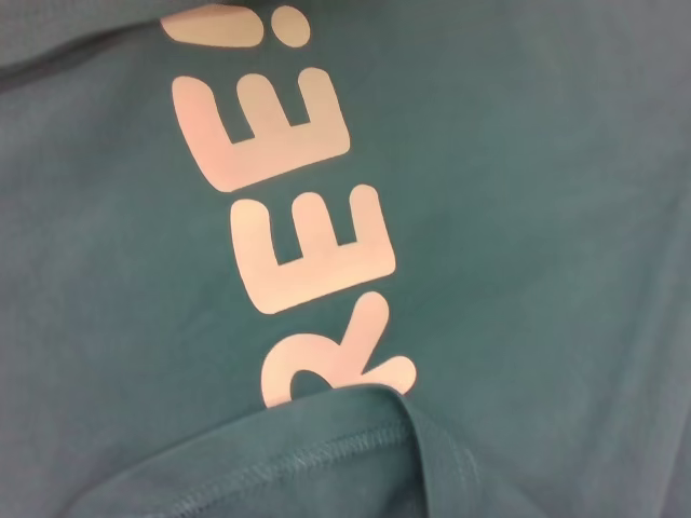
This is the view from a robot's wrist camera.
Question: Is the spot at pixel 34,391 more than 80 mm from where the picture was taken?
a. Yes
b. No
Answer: a

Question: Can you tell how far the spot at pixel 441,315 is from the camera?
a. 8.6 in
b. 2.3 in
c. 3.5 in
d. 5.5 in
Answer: a

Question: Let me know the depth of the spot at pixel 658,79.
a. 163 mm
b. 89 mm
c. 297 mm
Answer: c

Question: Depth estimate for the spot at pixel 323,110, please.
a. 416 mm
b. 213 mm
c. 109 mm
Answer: b

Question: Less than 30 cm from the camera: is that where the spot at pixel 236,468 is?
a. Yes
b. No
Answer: a

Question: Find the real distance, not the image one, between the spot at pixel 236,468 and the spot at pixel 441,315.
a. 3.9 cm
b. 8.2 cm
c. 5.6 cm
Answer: b

